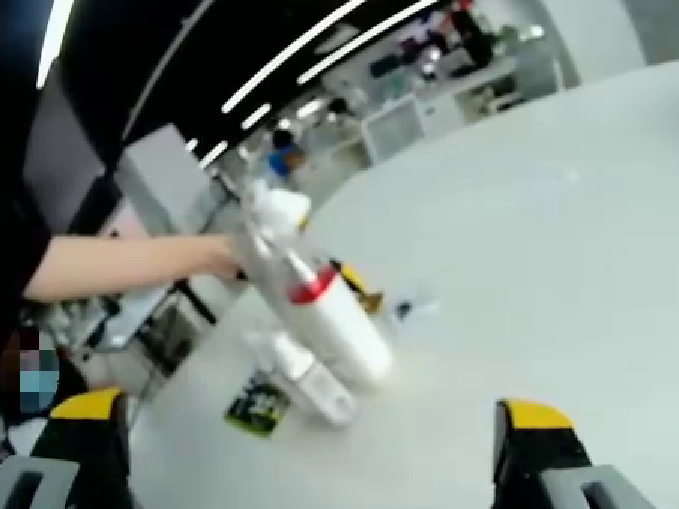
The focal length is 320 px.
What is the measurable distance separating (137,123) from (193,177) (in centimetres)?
126.6

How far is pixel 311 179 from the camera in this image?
279.1 centimetres

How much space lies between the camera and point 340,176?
2706 mm

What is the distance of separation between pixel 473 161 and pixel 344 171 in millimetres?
2108

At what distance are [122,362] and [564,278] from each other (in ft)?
6.288

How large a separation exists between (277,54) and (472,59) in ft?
10.368

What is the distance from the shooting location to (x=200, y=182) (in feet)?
13.823

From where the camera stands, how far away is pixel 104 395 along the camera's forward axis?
0.275 ft

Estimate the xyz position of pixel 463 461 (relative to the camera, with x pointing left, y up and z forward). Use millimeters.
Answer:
(-90, -144, 178)

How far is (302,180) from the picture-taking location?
2.823 meters

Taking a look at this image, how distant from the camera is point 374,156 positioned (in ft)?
5.745

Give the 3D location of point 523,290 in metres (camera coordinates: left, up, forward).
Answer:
(-0.185, -0.035, 0.281)

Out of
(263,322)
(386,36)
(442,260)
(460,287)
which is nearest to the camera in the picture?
(460,287)

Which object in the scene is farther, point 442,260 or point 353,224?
point 353,224

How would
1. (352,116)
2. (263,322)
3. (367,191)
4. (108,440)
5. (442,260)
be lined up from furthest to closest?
1. (352,116)
2. (367,191)
3. (263,322)
4. (442,260)
5. (108,440)

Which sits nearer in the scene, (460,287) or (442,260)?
(460,287)

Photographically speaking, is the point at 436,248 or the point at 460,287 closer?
the point at 460,287

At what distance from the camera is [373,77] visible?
15.063ft

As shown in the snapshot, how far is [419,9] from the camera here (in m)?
3.698

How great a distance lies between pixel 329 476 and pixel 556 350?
0.698 ft

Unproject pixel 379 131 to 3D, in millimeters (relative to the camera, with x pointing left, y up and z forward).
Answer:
(-231, 687, 1688)

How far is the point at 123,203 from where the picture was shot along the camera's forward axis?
67.2 centimetres

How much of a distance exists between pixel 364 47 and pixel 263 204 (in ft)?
16.892
